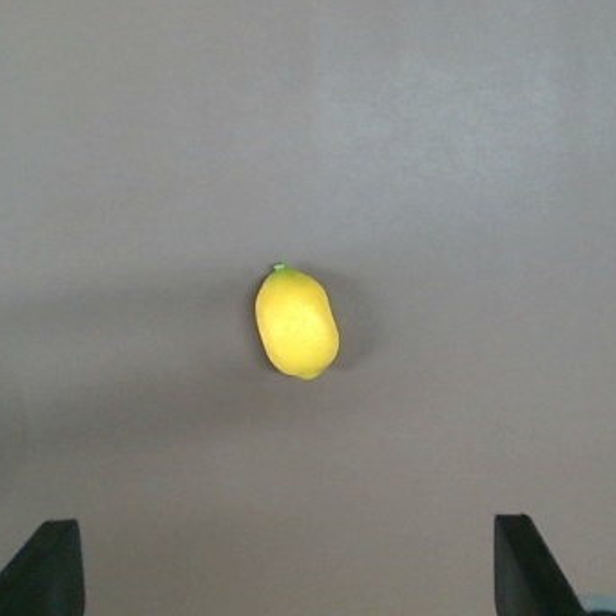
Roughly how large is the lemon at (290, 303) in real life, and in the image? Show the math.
True size ≈ 9.4 cm
Opposite edges: (279, 263), (311, 377)
Size in pixels = √((311 − 279)² + (377 − 263)²) = 118 px
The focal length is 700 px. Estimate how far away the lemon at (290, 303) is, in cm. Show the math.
Depth = focal length × true size / size in pixels = 700 × 9.4 / 118 = 55.8 cm
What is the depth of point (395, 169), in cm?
57.5
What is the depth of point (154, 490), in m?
0.603
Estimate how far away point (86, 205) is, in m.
0.578
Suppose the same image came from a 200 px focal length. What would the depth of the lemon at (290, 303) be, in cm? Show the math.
Depth = focal length × true size / size in pixels = 200 × 9.4 / 118 = 15.9 cm
